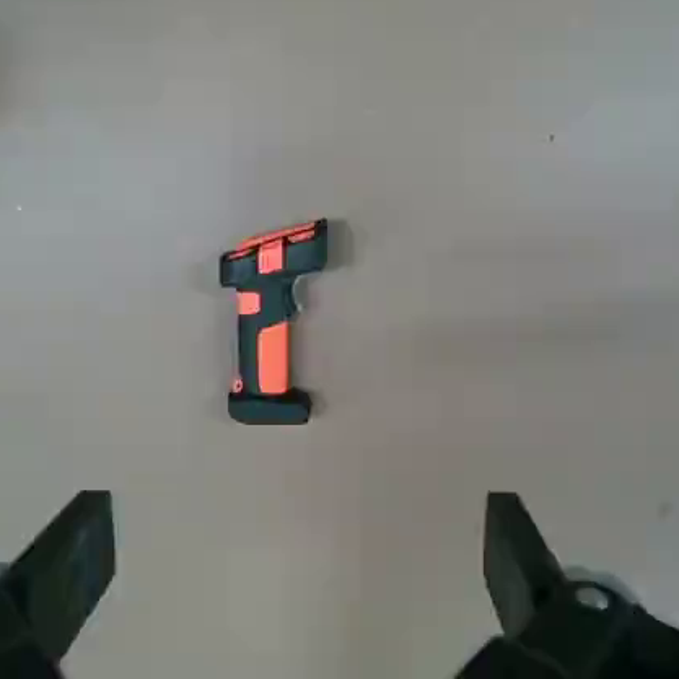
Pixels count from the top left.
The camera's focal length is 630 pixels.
<question>My fingers need to get to the orange-and-black scanner seen at (262, 267). Left or right, up or down, forward or back, by how much each?</question>
<answer>6.3 centimeters left, 2.5 centimeters up, 40.6 centimeters forward</answer>
